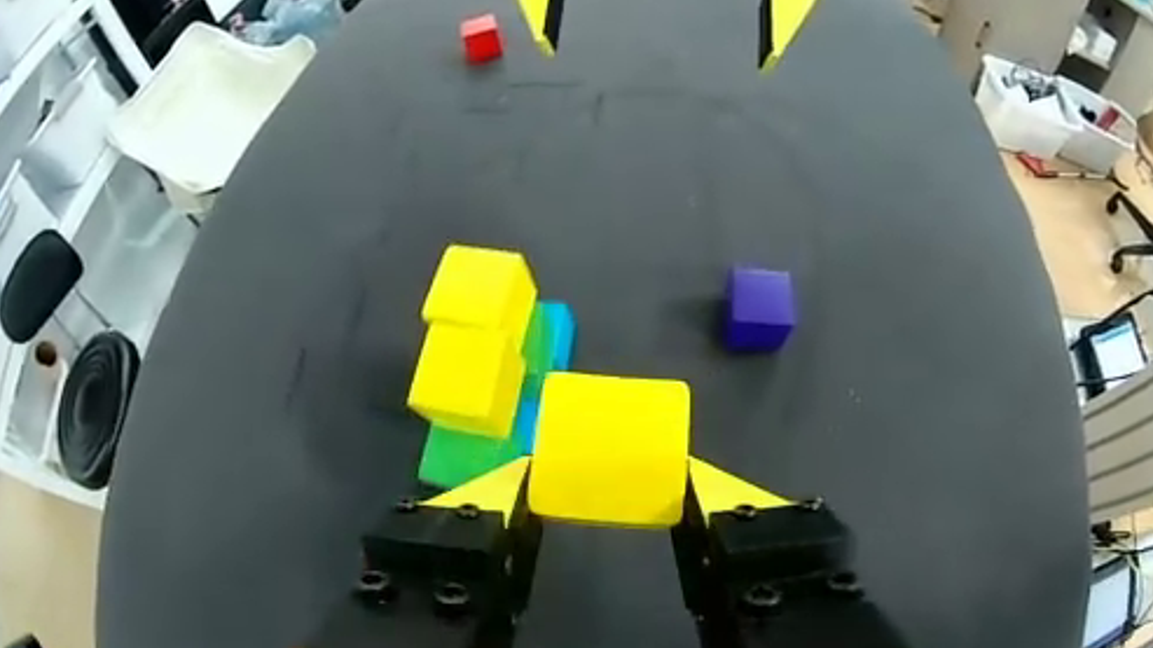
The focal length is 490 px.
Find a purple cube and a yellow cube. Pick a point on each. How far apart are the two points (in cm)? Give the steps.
Purple cube: at (758, 307), depth ~ 22.6 cm
Yellow cube: at (611, 447), depth ~ 9.3 cm
Offset in the image plane ~ 7.4 cm
Depth offset = 22.6 - 9.3 = 13.3 cm
Distance = sqrt(offset in the image plane**2 + depth offset**2) = sqrt(7.4**2 + 13.3**2) = 15.2 cm
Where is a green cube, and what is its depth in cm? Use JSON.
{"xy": [459, 455], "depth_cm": 16.9}
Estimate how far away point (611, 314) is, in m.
0.26
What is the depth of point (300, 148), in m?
0.36
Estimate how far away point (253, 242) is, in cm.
31.3
